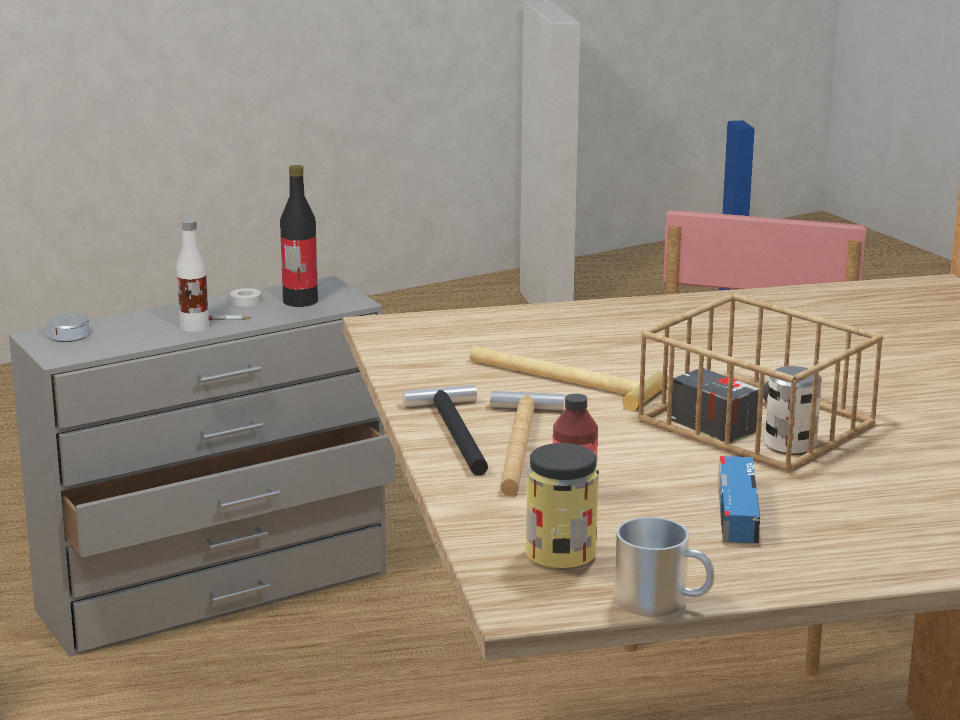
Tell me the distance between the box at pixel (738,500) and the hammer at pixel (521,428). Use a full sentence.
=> The distance of the box at pixel (738,500) from the hammer at pixel (521,428) is about 0.38 metres.
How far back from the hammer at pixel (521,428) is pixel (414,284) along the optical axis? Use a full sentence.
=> Pixel (414,284) is farther from the camera than the hammer at pixel (521,428) by 3.42 metres.
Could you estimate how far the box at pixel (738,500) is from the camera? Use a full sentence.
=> The box at pixel (738,500) appears at a camera distance of 2.43 metres.
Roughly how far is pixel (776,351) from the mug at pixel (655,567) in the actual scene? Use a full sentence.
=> The segment joining pixel (776,351) and the mug at pixel (655,567) has a length of 0.92 metres.
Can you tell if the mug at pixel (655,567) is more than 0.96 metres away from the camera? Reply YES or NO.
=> YES
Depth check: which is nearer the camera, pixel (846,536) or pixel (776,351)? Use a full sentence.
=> Of pixel (846,536) and pixel (776,351), the lower depth value goes to pixel (846,536).
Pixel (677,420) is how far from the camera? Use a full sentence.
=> From the viewpoint of this photo, pixel (677,420) is 2.76 metres away.
